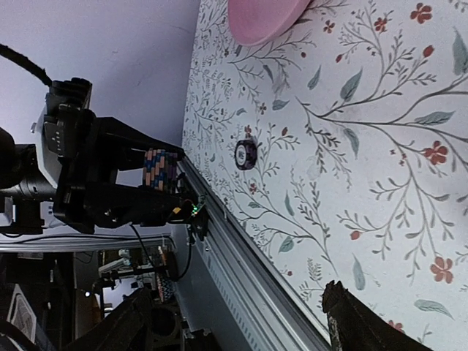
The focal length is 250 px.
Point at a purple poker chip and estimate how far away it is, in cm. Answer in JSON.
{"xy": [246, 148], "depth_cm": 31.4}
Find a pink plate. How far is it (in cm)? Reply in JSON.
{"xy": [257, 21], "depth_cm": 28.8}
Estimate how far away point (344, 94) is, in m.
0.185
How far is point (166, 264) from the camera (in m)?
0.879
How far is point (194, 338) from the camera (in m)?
0.479
